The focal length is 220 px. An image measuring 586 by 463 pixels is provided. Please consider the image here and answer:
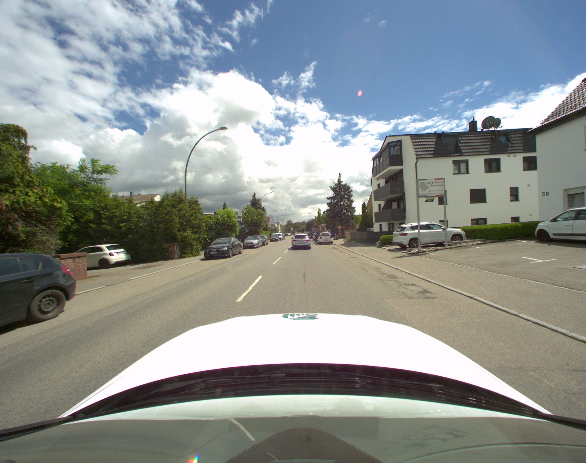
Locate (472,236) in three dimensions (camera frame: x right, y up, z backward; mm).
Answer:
(11262, -411, -14045)

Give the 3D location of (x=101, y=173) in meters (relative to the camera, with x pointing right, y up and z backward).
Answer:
(-9.73, 2.79, -10.91)

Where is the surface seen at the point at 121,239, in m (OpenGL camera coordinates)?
(-13.38, -0.69, -16.74)

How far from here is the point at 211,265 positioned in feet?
38.9

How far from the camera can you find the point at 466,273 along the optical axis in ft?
22.8

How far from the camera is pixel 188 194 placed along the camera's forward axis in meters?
17.9

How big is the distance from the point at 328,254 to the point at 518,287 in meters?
10.2

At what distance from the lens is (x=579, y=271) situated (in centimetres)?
589

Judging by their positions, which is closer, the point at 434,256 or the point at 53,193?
the point at 53,193

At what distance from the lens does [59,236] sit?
8.30 m

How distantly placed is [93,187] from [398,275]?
14.2 meters

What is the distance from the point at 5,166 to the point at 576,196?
25.0 meters

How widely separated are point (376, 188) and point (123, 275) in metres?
30.1

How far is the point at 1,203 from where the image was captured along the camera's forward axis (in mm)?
6209

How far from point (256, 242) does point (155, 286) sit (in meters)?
17.3

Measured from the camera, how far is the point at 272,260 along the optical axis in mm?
12848

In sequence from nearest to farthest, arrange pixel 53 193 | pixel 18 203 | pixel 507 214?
pixel 18 203
pixel 53 193
pixel 507 214

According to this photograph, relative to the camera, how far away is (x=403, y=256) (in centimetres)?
1152

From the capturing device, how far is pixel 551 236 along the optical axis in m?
10.2

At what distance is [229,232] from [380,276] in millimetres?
21736

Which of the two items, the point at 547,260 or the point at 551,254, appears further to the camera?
the point at 551,254

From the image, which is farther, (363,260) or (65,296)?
(363,260)

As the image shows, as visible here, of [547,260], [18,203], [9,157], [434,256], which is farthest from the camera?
[434,256]
